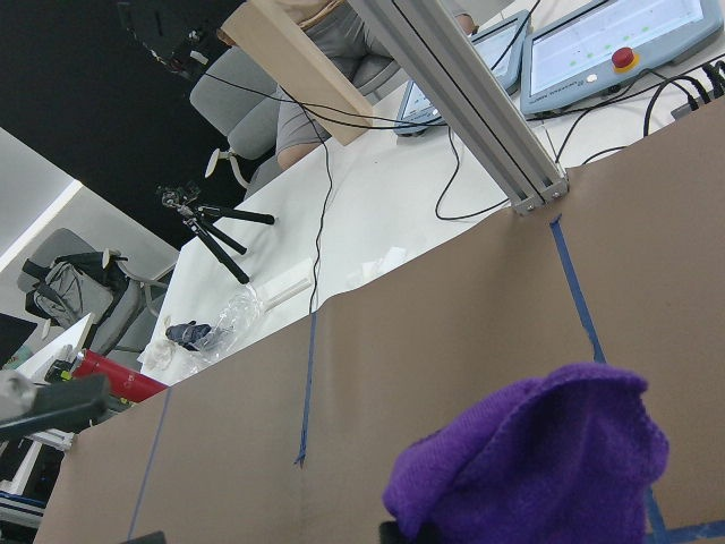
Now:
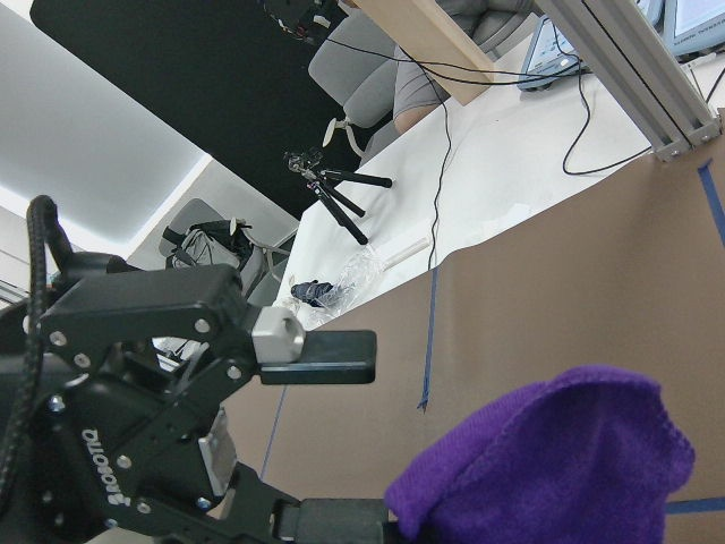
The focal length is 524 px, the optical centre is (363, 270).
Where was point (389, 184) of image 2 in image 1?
[271, 220]
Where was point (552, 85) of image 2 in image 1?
[425, 132]
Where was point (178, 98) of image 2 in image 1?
[42, 120]
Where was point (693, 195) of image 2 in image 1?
[547, 248]
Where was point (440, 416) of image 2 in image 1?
[317, 472]
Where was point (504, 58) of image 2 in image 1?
[383, 102]
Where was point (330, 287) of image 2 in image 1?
[208, 329]
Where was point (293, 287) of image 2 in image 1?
[169, 329]
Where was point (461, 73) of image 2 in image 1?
[340, 115]
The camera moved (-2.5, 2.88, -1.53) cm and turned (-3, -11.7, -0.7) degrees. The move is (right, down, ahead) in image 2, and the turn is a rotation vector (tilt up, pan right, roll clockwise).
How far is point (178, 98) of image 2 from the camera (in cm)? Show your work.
Same point in image 1: (42, 120)
Lens distortion: small
With the camera's turn undone = (42, 120) rotated by (3, 11.7, 0.7) degrees = (173, 103)
Shift in x = 173 - 178 = -5 px, too small to triangulate
Estimated depth ≈ 272.9 cm
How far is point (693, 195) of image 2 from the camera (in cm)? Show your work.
Same point in image 1: (547, 248)
Lens distortion: small
With the camera's turn undone = (547, 248) rotated by (3, 11.7, 0.7) degrees = (680, 220)
Shift in y = 220 - 195 = 25 px
Pixels from centre = 220 - 270 = -50 px
Depth = (focal length · move down - pixels from centre · move ahead) / shift = (524 · 2.88 - (-50) · (-1.53)) / 25 = (1509.12 - 76.5) / 25 = 1432.62 / 25 = 57.3 cm
